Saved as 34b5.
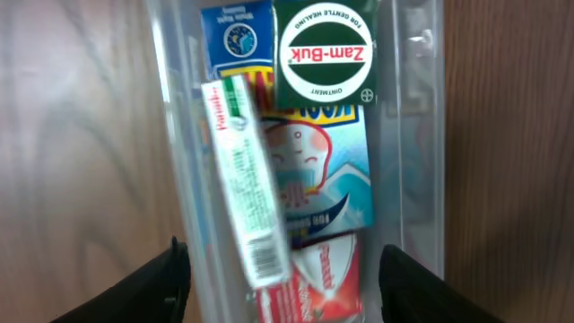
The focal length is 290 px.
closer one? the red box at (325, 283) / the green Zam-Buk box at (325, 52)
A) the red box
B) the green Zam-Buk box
B)
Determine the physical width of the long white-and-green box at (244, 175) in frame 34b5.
2.9cm
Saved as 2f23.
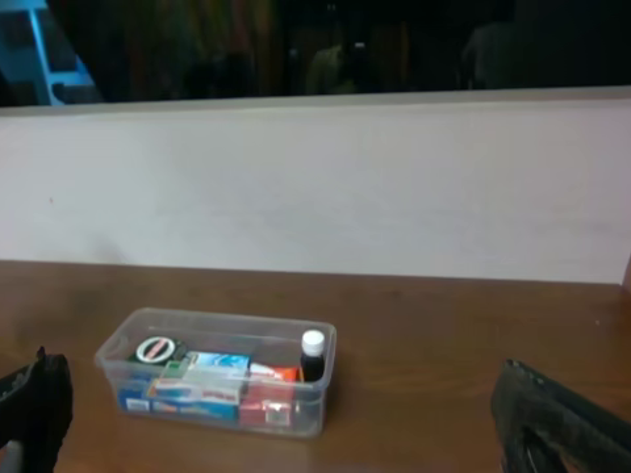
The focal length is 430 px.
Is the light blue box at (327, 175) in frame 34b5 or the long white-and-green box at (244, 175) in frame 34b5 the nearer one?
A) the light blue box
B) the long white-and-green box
B)
